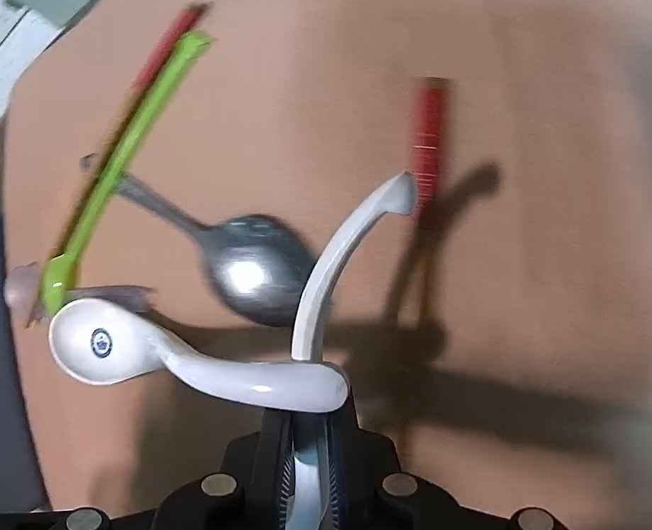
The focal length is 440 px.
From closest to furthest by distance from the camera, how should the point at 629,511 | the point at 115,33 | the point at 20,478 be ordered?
the point at 629,511, the point at 115,33, the point at 20,478

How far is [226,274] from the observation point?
0.156 m

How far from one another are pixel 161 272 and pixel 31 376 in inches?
6.65

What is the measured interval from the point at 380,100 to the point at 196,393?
5.27 inches

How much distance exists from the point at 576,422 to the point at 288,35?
16.7cm

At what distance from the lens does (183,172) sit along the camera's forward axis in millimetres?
174

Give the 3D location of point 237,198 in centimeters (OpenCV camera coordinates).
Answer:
(-3.3, -2.5, 16.1)

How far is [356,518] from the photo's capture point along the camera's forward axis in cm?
7.0

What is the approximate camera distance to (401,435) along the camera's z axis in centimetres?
13.4

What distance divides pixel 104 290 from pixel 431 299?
0.155 metres

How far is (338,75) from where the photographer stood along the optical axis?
5.64 inches

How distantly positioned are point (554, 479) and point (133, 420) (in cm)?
18.6

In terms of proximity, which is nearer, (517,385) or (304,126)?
(517,385)

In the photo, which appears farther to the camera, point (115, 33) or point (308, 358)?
point (115, 33)

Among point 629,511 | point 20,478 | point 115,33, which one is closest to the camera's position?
point 629,511

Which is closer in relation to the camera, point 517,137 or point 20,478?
point 517,137

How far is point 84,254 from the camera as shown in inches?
8.19

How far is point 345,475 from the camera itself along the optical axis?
81 millimetres

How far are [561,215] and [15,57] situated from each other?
49.2 cm

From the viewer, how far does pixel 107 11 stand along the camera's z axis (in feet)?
0.694

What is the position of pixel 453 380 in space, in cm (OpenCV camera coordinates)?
(3.9, 3.5, 12.7)

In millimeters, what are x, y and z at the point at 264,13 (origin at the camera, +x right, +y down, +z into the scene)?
(-24, -103, 157)

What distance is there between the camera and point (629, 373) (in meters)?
0.103
